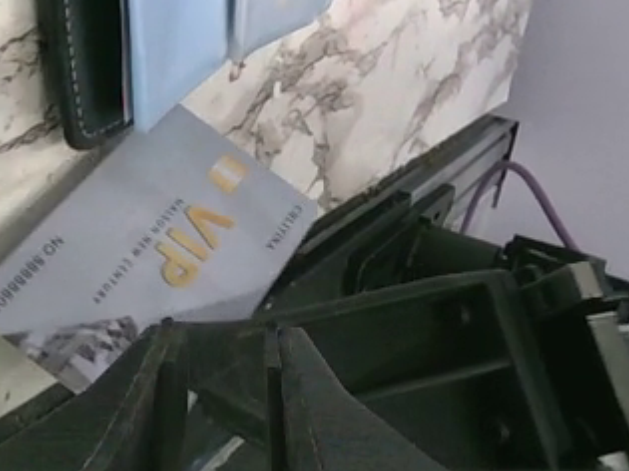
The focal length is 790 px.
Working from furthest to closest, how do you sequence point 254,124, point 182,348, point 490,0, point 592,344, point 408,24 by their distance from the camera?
1. point 490,0
2. point 408,24
3. point 254,124
4. point 592,344
5. point 182,348

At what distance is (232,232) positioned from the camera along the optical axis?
0.226 m

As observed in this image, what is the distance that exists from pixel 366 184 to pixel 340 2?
13.1 cm

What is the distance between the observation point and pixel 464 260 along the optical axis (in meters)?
0.501

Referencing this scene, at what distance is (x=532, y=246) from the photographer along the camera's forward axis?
49.9 centimetres

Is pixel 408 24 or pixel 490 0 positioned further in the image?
pixel 490 0

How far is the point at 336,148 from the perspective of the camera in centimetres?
37.7

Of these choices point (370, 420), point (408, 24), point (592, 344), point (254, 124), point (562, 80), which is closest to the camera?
point (370, 420)

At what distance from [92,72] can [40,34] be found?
1.6 cm

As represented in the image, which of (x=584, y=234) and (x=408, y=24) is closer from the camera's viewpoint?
(x=408, y=24)

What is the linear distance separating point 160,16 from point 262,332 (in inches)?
3.22

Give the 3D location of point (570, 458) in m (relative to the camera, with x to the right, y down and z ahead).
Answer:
(0.062, 0.054, 0.194)

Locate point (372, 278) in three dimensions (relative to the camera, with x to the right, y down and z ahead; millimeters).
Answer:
(34, 26, 474)

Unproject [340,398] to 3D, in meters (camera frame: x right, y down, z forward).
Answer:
(0.003, 0.021, 0.103)

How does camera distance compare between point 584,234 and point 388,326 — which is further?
point 584,234

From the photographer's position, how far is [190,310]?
0.692 ft

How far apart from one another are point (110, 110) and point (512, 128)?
0.638 m

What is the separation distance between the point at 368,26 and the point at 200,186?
17.2cm

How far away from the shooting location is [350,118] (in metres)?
0.382

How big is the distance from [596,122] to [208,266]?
619 millimetres

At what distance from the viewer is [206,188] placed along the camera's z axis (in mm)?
228

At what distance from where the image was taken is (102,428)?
9.1 centimetres

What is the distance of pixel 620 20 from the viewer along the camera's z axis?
0.712 metres
